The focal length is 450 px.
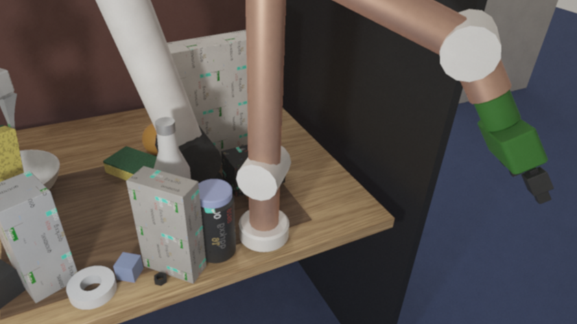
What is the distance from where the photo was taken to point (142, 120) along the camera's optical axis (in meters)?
1.164

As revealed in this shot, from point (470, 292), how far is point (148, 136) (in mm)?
1156

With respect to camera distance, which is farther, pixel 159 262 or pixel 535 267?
pixel 535 267

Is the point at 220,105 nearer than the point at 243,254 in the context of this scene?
No

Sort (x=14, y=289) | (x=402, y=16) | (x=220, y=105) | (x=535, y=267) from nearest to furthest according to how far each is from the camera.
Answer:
(x=402, y=16)
(x=14, y=289)
(x=220, y=105)
(x=535, y=267)

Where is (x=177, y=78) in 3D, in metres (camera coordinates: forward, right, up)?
(0.751, -0.185, 0.140)

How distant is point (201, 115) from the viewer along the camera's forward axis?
0.915m

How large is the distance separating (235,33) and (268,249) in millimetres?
441

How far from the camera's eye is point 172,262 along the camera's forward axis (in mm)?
719

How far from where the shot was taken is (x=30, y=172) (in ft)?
2.164

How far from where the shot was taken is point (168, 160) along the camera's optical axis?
0.717 m

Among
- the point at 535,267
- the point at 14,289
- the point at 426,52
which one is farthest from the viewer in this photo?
the point at 535,267

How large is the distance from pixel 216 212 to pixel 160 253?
0.116m

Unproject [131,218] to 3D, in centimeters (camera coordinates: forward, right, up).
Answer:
(85.1, -29.8, -10.7)

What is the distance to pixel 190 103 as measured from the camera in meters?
0.888

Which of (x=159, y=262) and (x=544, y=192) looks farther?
(x=159, y=262)

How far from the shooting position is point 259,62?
2.005ft

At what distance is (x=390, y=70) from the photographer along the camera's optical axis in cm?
88.6

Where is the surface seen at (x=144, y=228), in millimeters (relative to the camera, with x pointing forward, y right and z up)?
(699, -224, -103)

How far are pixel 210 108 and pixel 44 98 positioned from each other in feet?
1.723

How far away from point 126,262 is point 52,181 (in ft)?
0.910

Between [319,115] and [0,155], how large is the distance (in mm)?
738

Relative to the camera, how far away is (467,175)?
205.5cm
